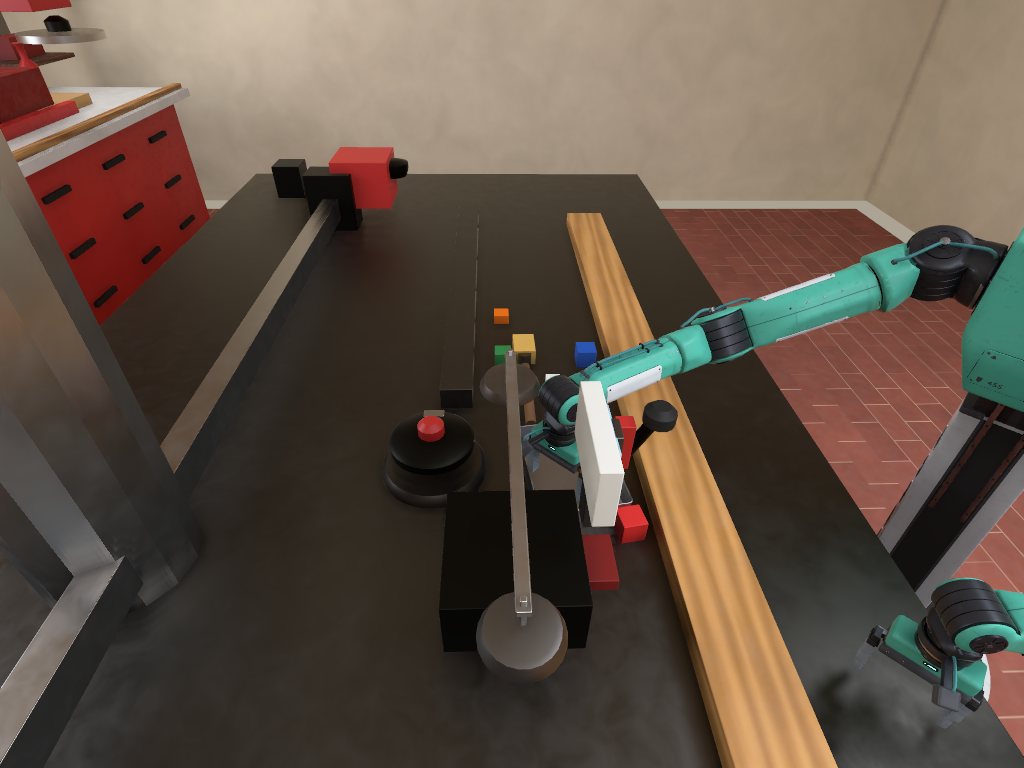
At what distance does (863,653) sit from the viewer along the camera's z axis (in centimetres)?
87.0

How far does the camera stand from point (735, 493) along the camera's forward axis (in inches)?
47.75

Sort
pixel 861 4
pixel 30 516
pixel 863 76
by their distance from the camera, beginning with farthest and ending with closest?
pixel 863 76 > pixel 861 4 > pixel 30 516

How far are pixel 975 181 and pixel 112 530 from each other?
5232 millimetres

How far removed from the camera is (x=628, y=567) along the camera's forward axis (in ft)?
3.491

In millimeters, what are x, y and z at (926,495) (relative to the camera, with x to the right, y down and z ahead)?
(1021, 275, 1395)

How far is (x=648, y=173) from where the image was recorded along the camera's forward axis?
16.141 ft

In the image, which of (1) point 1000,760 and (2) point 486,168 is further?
(2) point 486,168

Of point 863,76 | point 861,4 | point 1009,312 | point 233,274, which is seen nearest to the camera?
point 1009,312

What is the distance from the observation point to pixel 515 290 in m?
1.922

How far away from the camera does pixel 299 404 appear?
1.430 m

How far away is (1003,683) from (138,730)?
2.286 m

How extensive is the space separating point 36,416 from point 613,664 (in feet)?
2.976

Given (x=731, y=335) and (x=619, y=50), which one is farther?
(x=619, y=50)

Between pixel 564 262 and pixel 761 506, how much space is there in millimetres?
1201

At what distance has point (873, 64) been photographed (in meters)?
4.462

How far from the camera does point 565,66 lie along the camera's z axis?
4397mm

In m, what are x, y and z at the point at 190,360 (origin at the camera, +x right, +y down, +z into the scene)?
(-0.894, -0.065, 1.575)

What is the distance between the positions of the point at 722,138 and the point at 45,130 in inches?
182.10

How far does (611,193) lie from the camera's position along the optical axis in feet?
8.865

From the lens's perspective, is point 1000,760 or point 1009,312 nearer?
point 1000,760

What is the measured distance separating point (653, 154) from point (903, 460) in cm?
330.6

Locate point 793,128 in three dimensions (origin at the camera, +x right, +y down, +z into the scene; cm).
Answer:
(235.4, -213.7, 473.4)
